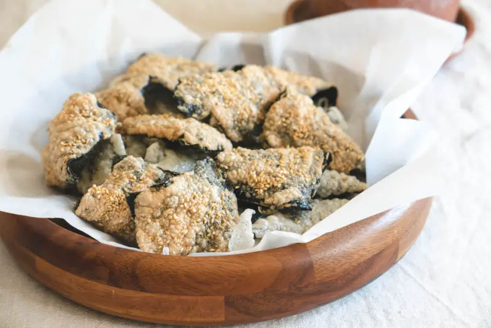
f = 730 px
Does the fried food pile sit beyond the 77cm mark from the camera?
No.
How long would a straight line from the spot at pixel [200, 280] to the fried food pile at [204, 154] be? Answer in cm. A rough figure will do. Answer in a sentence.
Measured in 3D, the distance from the spot at pixel [200, 280] to the fried food pile at [204, 154] is 10cm.
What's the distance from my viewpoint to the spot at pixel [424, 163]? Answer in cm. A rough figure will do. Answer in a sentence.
The spot at pixel [424, 163] appears at a camera distance of 43cm.
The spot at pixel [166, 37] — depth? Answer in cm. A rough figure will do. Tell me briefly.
The scene depth at the spot at pixel [166, 37] is 58cm.
